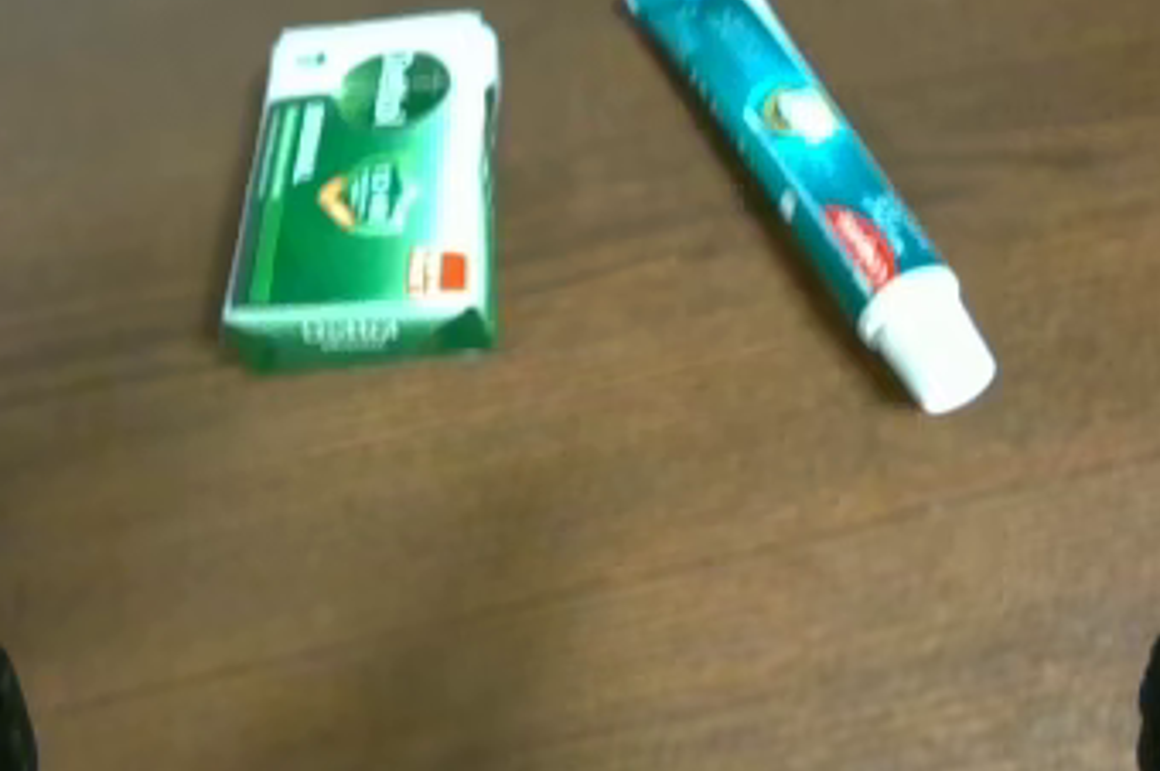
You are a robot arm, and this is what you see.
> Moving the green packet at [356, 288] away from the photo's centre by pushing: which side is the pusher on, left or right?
right
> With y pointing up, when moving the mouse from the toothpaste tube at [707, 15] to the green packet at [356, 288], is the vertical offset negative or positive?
negative
